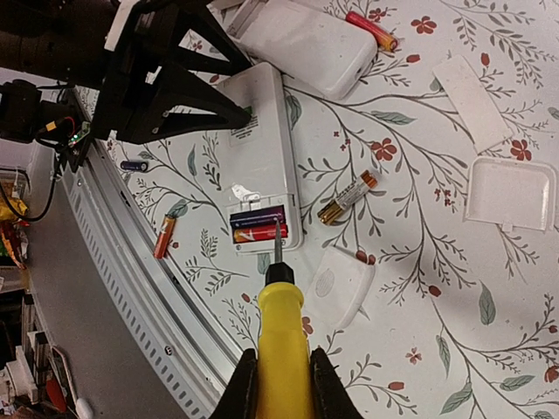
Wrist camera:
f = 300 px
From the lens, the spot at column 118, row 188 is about 31.9 centimetres away.
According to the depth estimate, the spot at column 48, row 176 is 45.4 centimetres from the camera.
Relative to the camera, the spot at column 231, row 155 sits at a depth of 21.2 centimetres.
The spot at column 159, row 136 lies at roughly 18.2 centimetres from the camera.
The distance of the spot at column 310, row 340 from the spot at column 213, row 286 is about 9.2 centimetres.
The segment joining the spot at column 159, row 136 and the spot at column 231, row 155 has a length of 5.5 centimetres.
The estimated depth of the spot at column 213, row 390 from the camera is 23.5 centimetres.
